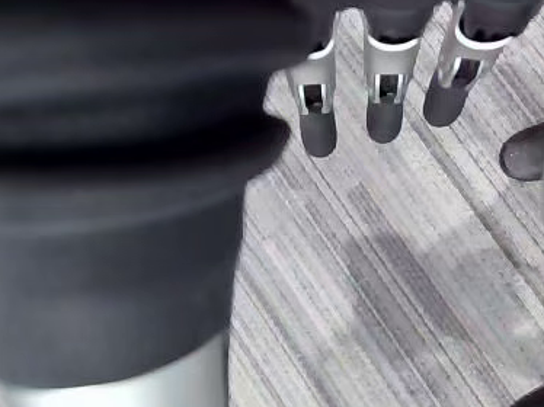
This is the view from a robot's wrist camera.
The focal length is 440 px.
Q1. So how far away from us is pixel [524, 44] in this picture?
A) 991 mm
B) 541 mm
C) 1818 mm
D) 3334 mm
A1. B)

Q2. How far from the camera would you say pixel [300, 285] is?
A) 147 mm
B) 1324 mm
C) 306 mm
D) 636 mm
A2. D)

Q3. Find the depth of pixel [460, 176].
A) 310 mm
B) 93 mm
C) 170 mm
D) 565 mm
A3. D)

Q4. From the camera's point of view, is pixel [227, 210] more than 130 mm away?
A) No
B) Yes
A4. A)

